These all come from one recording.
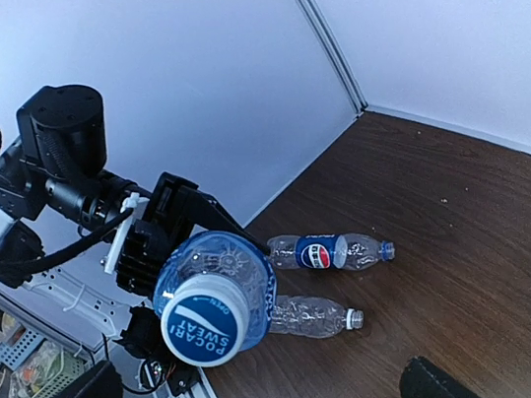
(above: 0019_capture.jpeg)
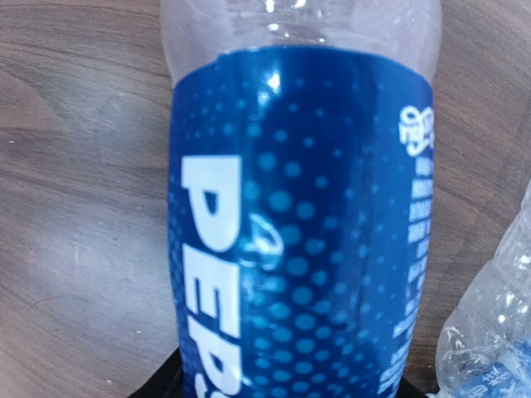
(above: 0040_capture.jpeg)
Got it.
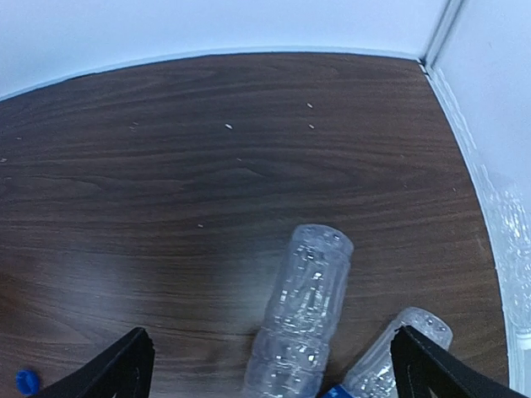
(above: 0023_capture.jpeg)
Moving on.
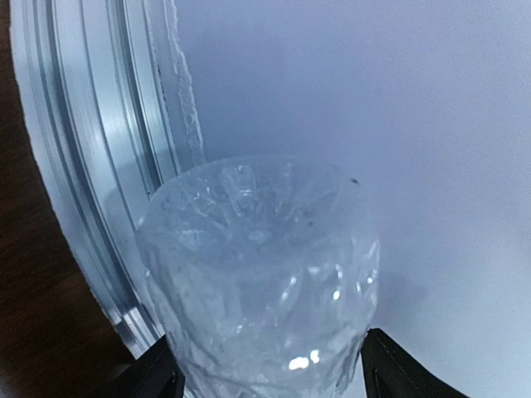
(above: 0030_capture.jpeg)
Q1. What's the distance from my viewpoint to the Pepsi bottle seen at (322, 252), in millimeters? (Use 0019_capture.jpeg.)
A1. 548 mm

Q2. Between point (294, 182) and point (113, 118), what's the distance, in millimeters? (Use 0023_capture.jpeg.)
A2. 281 mm

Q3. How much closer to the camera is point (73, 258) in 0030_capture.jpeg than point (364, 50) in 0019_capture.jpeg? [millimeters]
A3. 661 mm

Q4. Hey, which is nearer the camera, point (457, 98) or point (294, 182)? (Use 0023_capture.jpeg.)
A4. point (294, 182)

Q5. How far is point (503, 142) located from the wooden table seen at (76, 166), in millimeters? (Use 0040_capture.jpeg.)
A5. 189 mm

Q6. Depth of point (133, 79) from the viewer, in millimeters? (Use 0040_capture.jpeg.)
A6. 92 mm

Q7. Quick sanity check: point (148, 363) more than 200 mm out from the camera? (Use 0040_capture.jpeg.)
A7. no

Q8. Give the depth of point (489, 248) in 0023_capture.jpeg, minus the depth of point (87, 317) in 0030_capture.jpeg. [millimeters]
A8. 219 mm

